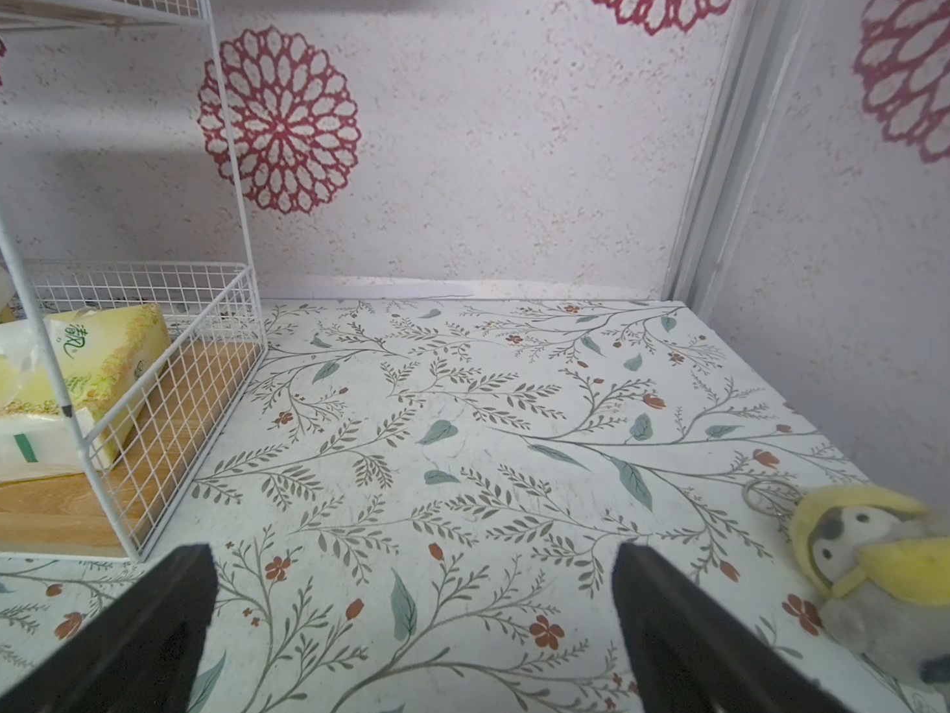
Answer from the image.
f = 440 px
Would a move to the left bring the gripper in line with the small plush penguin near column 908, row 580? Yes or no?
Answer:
no
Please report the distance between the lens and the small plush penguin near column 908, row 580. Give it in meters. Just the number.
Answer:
0.175
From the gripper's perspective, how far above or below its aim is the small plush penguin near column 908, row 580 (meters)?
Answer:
0.076 down
